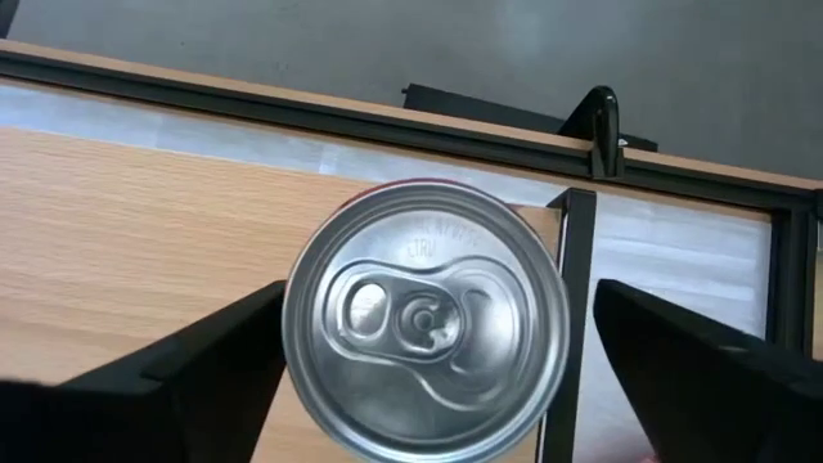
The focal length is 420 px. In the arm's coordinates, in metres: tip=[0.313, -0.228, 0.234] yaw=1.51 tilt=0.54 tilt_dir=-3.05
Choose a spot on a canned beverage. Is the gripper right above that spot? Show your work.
Canned beverage: pixel (427, 306)
Spot straight below the gripper: (450, 302)
Gap right in the picture ≈ -0.006 m
Gap up in the picture ≈ -0.001 m
Picture right, in the arm's axes = (cos(yaw), sin(yaw)) = (cos(1.51), sin(1.51)) = (0.061, 0.998)
Picture up, in the arm's axes = (-sin(yaw), cos(yaw)) = (-0.998, 0.061)
Move = gap right × picture right + gap up × picture up = -0.006 × (0.061, 0.998) + (-0.001) × (-0.998, 0.061) = (0.001, -0.006) m
Goal = tip + move = (0.313, -0.228) + (0.001, -0.006) = (0.314, -0.234) m
Distance to move = √(0.001² + (-0.006)²) = 0.006 m
Lined up (within 0.02 m)? 0.006 < 0.02, so yes
